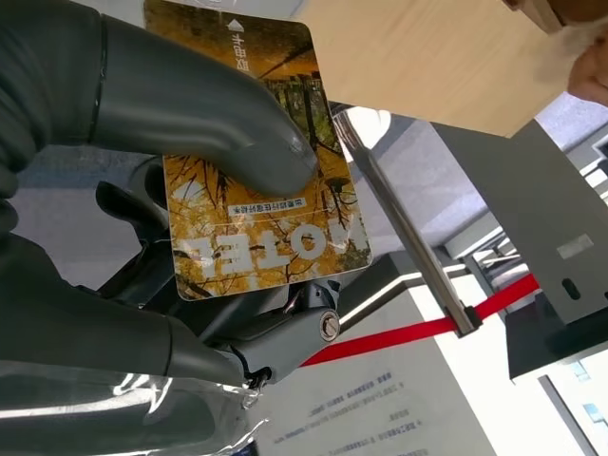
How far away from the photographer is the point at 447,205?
112.55 inches

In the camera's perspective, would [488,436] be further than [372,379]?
No

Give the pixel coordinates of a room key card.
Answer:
[265,249]

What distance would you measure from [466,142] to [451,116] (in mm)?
720

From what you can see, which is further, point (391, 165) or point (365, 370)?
point (365, 370)

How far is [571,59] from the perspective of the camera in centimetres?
42.3

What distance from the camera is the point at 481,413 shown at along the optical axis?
264.6 centimetres

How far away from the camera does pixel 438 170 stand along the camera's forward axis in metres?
2.28

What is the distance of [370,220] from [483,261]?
168.8 centimetres

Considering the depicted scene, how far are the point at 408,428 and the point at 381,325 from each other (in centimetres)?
75.5

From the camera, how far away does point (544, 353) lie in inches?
33.77

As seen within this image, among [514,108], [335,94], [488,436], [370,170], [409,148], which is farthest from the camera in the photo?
[488,436]

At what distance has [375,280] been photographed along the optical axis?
10.802 ft

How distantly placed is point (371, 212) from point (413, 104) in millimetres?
2108

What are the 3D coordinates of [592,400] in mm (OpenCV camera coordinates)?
(2255, 1350, 3192)

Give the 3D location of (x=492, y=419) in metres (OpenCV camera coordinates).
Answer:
(1.243, 1.263, 2.685)

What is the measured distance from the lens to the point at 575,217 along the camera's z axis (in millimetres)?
883

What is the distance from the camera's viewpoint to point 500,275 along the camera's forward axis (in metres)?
3.75
